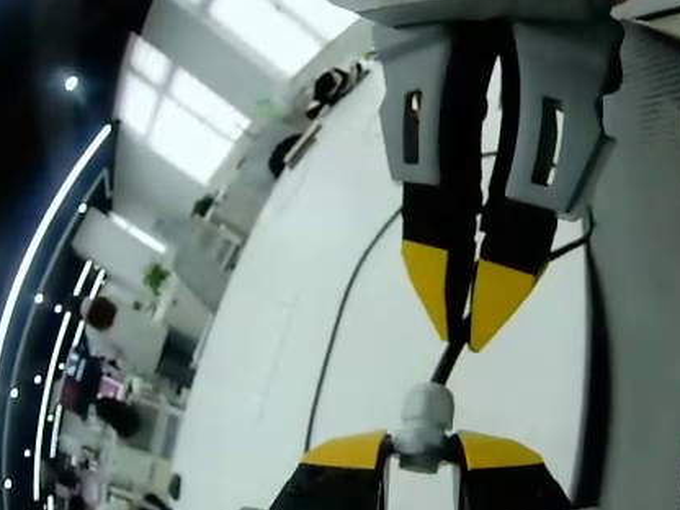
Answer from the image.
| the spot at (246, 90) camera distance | 2863 millimeters |
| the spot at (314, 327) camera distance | 610 millimeters |
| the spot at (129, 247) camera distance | 5140 millimeters |
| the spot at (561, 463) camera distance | 199 millimeters |
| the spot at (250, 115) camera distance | 3108 millimeters |
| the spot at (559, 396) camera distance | 232 millimeters |
